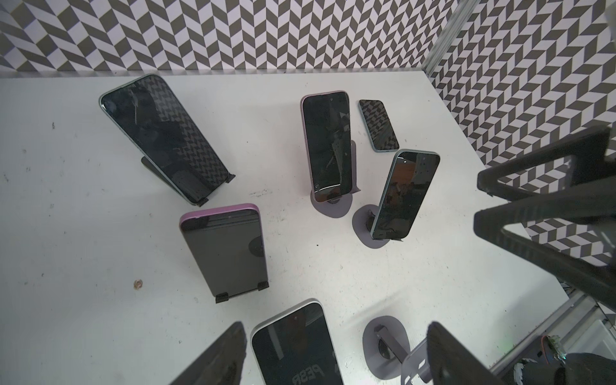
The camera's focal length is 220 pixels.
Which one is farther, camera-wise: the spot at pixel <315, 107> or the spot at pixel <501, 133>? spot at pixel <501, 133>
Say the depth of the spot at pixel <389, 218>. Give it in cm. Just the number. 35.3
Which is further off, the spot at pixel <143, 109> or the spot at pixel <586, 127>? spot at pixel <586, 127>
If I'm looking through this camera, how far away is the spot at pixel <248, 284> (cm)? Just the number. 31.0
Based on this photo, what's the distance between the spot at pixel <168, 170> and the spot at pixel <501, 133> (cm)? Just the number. 77.8
